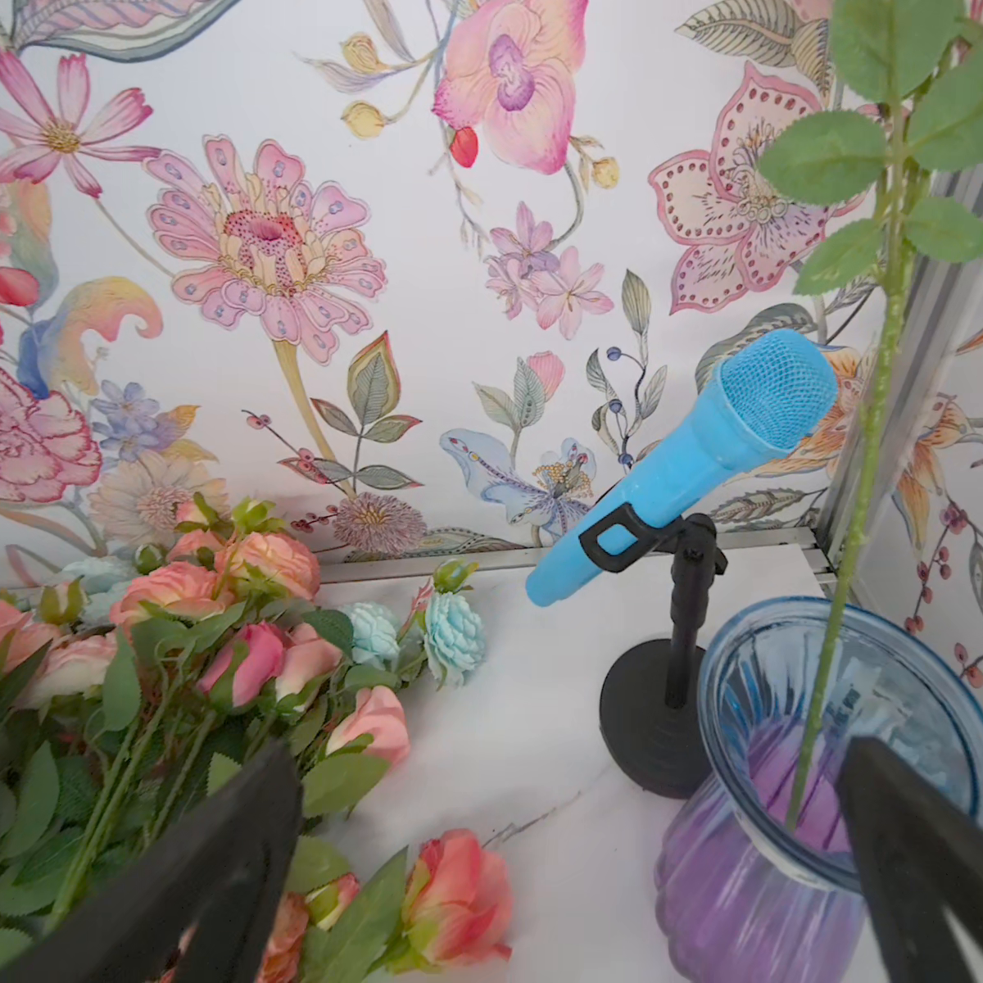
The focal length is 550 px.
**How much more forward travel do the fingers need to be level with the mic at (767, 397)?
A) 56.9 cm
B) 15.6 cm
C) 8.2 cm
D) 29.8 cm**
B

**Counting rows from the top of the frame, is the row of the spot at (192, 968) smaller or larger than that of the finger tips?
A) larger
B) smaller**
A

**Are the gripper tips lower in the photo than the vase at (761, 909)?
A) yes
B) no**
B

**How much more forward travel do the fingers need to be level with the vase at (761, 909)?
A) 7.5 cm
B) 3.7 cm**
A

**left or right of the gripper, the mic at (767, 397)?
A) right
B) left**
A

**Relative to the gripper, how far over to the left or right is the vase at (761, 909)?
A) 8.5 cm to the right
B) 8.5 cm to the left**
A

